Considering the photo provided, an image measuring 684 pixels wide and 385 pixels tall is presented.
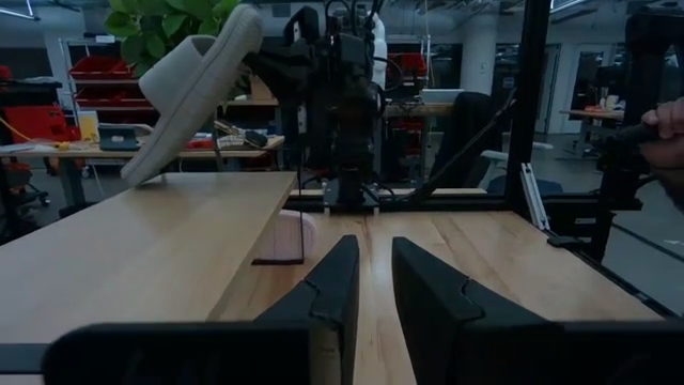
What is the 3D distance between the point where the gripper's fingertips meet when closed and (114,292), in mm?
167

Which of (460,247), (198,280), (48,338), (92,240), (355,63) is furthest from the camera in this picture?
(460,247)

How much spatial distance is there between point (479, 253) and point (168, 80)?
52.4cm

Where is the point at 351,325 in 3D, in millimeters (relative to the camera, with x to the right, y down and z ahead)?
(2, 29, 77)

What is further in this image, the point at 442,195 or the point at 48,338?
the point at 442,195

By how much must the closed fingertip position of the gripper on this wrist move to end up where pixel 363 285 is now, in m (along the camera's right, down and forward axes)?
(0.017, 0.106, 0.376)

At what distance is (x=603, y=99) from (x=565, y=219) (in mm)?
5253

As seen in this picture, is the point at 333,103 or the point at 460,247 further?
the point at 460,247

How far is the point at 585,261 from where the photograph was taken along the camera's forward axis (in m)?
0.56

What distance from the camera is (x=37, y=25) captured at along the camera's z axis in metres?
4.33

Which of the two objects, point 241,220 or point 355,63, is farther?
point 355,63

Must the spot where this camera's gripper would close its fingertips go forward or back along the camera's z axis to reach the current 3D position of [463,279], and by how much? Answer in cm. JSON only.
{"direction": "back", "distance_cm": 3.4}

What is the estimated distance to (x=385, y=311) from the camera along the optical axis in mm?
425

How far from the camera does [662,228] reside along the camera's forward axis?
10.348ft

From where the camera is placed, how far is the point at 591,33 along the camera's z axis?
4669mm

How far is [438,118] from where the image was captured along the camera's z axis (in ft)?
9.78

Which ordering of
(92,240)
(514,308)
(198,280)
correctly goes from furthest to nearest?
(92,240) → (198,280) → (514,308)

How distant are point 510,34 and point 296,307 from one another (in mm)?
5535

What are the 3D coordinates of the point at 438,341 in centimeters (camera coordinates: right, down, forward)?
(1.9, 2.9, 6.8)

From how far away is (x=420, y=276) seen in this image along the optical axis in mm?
78

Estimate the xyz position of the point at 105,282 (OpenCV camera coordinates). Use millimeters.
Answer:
(-142, 52, 203)

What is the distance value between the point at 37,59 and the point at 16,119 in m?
2.25

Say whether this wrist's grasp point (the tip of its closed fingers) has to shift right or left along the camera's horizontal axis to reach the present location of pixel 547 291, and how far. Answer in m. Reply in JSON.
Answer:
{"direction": "right", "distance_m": 0.272}

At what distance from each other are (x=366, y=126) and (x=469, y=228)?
339 mm

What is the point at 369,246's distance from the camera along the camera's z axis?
61.3 centimetres

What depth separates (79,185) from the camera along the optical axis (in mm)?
2819

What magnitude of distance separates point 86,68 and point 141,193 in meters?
4.71
